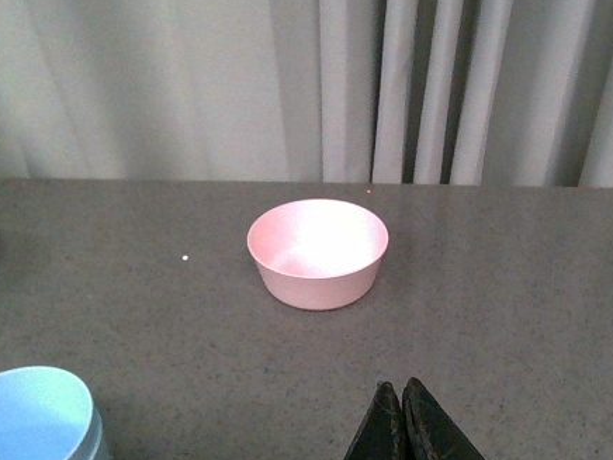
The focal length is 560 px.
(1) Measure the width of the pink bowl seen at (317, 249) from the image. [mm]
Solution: 113 mm.
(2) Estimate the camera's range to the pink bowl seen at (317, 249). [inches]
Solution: 21 in.
